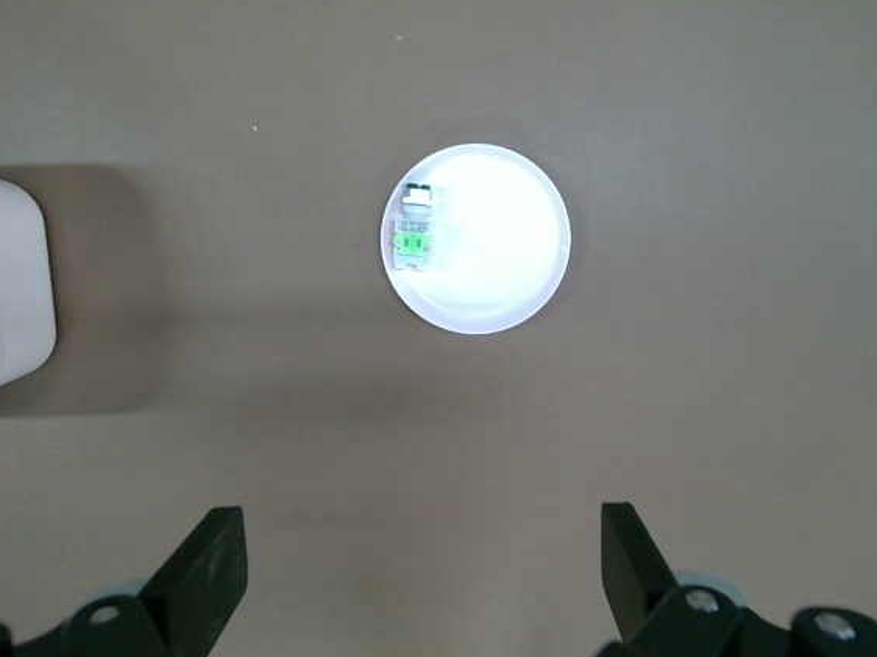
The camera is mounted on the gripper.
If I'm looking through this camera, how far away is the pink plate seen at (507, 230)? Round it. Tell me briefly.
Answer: 60 cm from the camera.
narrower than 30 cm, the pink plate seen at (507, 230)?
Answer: Yes
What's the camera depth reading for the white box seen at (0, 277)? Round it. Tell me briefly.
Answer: It's roughly 52 cm from the lens.
